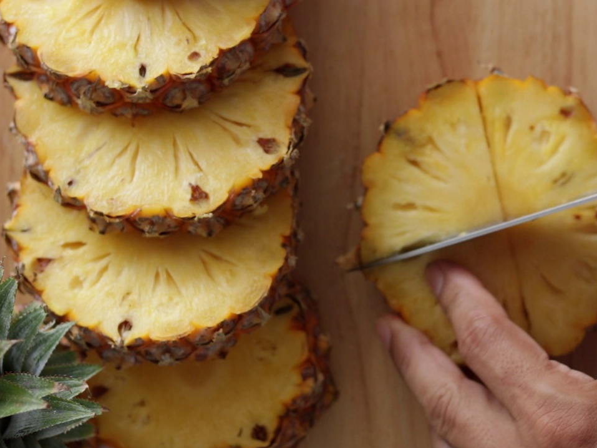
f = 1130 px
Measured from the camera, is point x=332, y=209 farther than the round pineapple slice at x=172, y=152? yes
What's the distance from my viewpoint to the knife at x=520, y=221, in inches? around 19.2in
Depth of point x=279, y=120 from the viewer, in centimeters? around 45.6cm
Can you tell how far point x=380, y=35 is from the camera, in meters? around 0.533m
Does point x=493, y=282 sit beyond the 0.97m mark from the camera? no
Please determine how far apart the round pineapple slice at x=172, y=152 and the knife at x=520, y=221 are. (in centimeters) around 15.1cm
